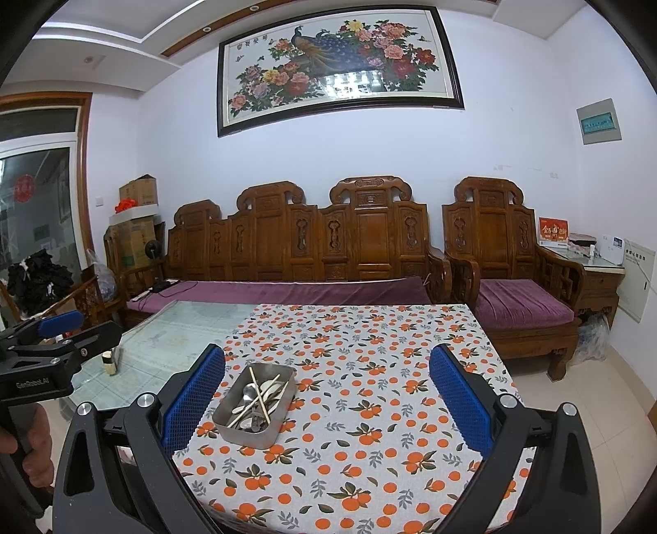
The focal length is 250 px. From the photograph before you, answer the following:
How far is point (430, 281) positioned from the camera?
4.150 feet

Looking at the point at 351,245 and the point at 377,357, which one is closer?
the point at 377,357

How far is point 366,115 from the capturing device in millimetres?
1406

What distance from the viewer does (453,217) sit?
4.673 ft

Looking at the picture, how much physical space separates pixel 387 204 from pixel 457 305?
866mm

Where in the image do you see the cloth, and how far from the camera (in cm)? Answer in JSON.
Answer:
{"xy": [390, 349], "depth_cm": 67.3}

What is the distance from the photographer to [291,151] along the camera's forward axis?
1.59 m

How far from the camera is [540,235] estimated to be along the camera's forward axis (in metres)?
1.25

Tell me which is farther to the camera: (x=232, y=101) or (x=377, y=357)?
(x=232, y=101)

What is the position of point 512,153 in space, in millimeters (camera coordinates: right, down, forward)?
(1254, -836, 1219)

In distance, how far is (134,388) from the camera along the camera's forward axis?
52.2 cm

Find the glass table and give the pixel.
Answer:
(173, 329)

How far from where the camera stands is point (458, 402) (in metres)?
0.08

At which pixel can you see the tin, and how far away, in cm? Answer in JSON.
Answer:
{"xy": [256, 405], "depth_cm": 48.6}

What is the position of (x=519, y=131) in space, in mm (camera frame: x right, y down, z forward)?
(1332, -1012, 1147)

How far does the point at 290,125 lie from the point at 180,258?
55.34 inches

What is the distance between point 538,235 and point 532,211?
0.555 feet

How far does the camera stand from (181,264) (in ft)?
6.32

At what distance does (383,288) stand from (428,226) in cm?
49.8

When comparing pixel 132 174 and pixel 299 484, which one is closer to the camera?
pixel 299 484
